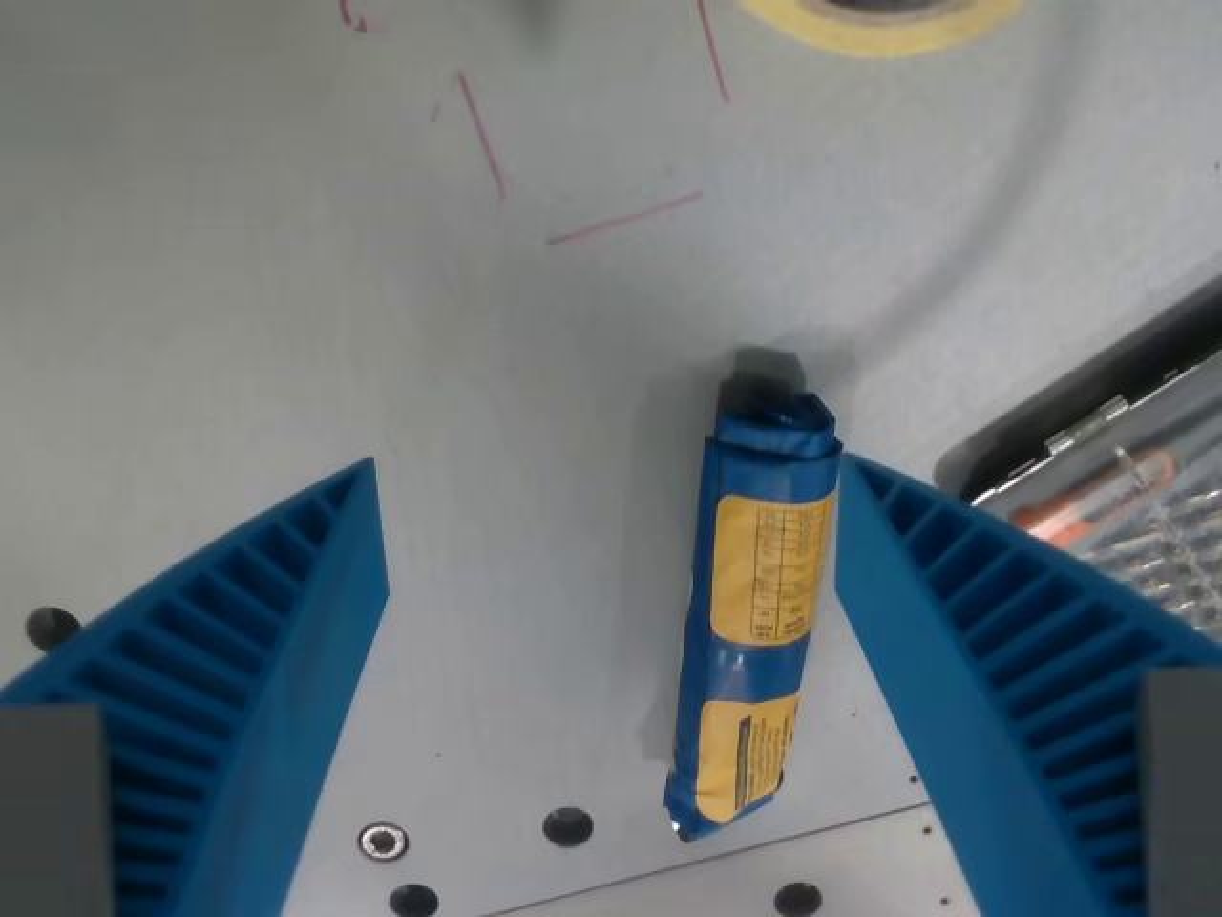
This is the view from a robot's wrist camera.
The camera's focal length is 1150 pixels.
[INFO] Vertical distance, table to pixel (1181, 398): 1.6 cm.
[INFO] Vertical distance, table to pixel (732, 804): 2.9 cm.
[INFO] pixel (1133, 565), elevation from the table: 1.5 cm.
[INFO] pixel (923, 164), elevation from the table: 0.0 cm.
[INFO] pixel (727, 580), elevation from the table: 2.6 cm.
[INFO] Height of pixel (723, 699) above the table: 2.8 cm.
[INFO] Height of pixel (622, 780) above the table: 0.0 cm.
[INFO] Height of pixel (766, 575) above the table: 2.9 cm.
